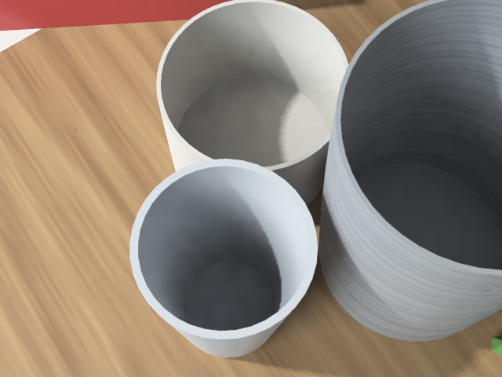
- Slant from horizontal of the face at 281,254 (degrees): 84
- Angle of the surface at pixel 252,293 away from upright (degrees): 90
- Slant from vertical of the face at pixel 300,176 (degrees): 1
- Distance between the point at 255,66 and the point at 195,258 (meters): 0.106
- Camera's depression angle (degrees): 69
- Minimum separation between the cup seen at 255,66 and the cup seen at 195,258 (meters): 0.008
